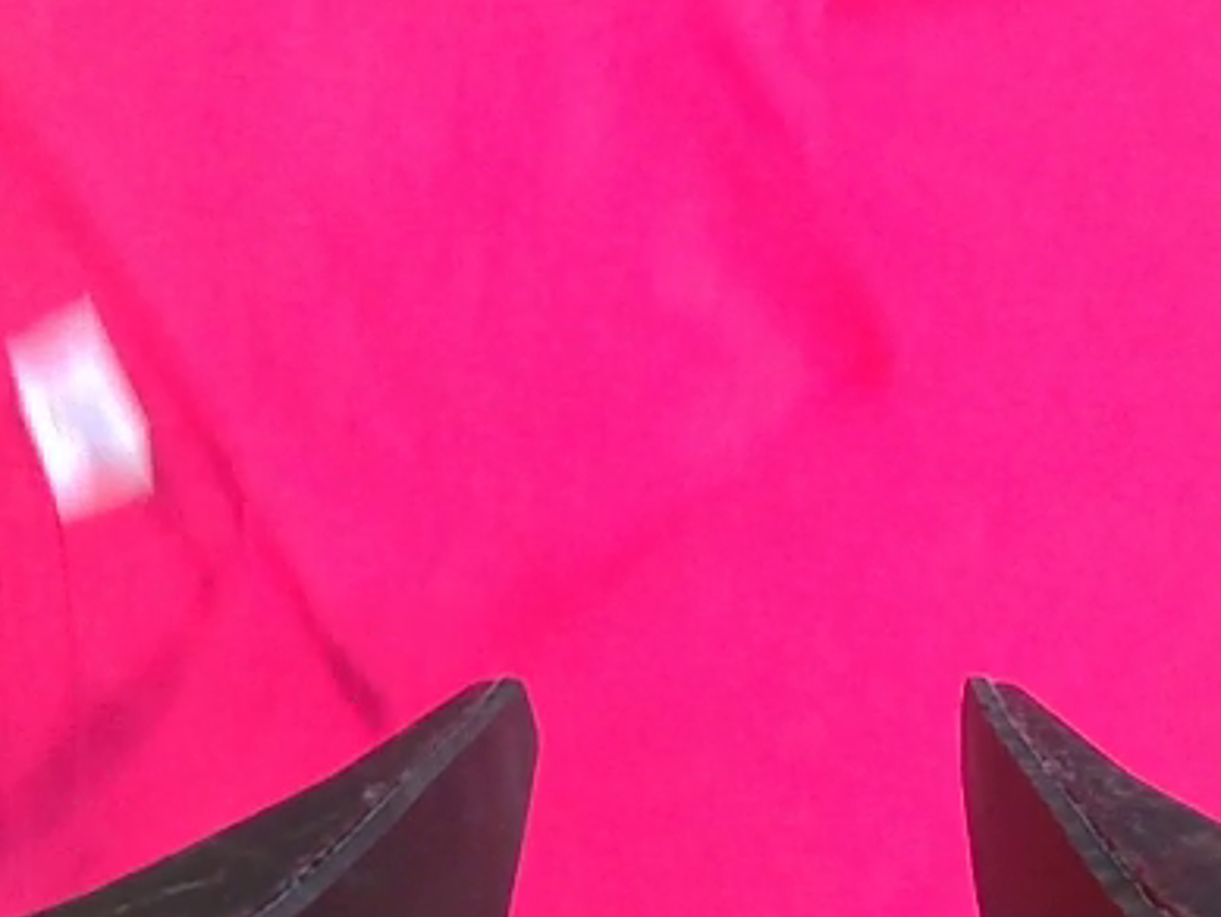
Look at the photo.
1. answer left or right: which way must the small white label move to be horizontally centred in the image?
right
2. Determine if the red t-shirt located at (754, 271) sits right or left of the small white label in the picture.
right
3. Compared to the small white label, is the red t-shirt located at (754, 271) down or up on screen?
up
